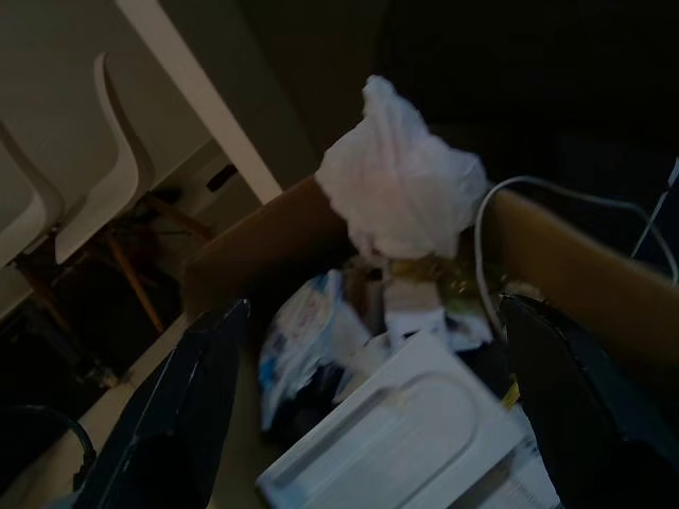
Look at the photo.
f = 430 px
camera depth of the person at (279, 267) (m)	not in view
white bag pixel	(398, 191)
